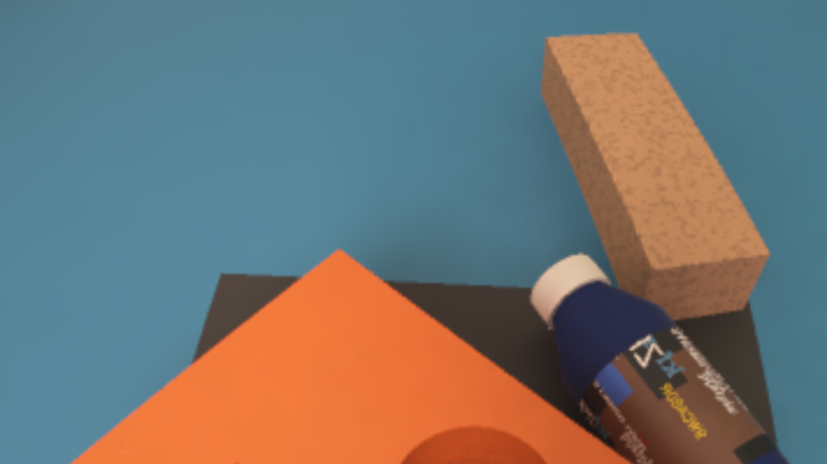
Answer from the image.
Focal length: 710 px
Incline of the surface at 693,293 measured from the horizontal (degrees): 90
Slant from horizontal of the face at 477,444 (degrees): 90
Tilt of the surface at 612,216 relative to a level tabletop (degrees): 90
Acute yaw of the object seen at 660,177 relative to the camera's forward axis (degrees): 4
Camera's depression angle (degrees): 47
